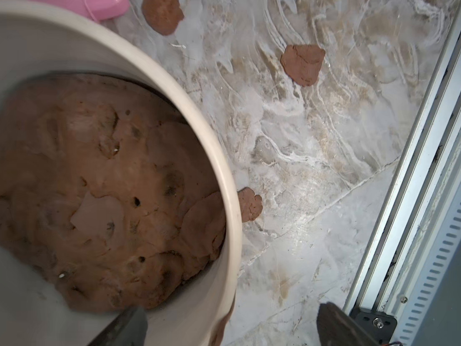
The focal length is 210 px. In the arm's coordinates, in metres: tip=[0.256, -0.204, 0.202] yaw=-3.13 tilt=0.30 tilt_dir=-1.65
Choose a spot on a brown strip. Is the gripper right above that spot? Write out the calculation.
Brown strip: at (218, 335)
Where the gripper would land: (231, 292)
Gap right in the picture ~ -0.007 m
Gap up in the picture ~ -0.025 m
Picture right, in the arm's axes = (cos(yaw), sin(yaw)) = (cos(-3.13), sin(-3.13)) = (-1.000, -0.012)
Picture up, in the arm's axes = (-sin(yaw), cos(yaw)) = (0.012, -1.000)
Move = gap right * picture right + gap up * picture up = -0.007 * (-1.000, -0.012) + (-0.025) * (0.012, -1.000) = (0.007, 0.025) m
Goal = tip + move = (0.256, -0.204) + (0.007, 0.025) = (0.263, -0.179) m
Length of the move = sqrt(0.007**2 + 0.025**2) = 0.026 m
Lined up (within 0.02 m)? 0.026 >= 0.02, so no
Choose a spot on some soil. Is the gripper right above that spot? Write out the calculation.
Soil: at (83, 195)
Where the gripper would land: (231, 292)
Gap right in the picture ~ -0.108 m
Gap up in the picture ~ 0.040 m
Picture right, in the arm's axes = (cos(yaw), sin(yaw)) = (cos(-3.13), sin(-3.13)) = (-1.000, -0.012)
Picture up, in the arm's axes = (-sin(yaw), cos(yaw)) = (0.012, -1.000)
Move = gap right * picture right + gap up * picture up = -0.108 * (-1.000, -0.012) + 0.040 * (0.012, -1.000) = (0.108, -0.039) m
Goal = tip + move = (0.256, -0.204) + (0.108, -0.039) = (0.364, -0.243) m
Length of the move = sqrt(0.108**2 + (-0.039)**2) = 0.115 m
Lined up (within 0.02 m)? 0.115 >= 0.02, so no
